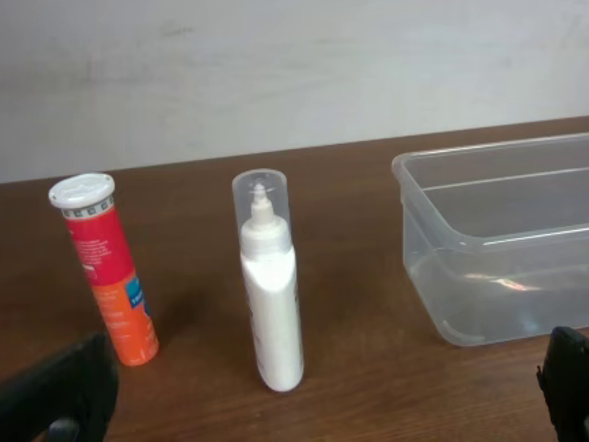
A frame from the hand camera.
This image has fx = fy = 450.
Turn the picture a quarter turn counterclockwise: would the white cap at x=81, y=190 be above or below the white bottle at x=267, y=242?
below

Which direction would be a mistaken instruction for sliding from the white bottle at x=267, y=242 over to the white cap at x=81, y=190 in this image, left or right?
right

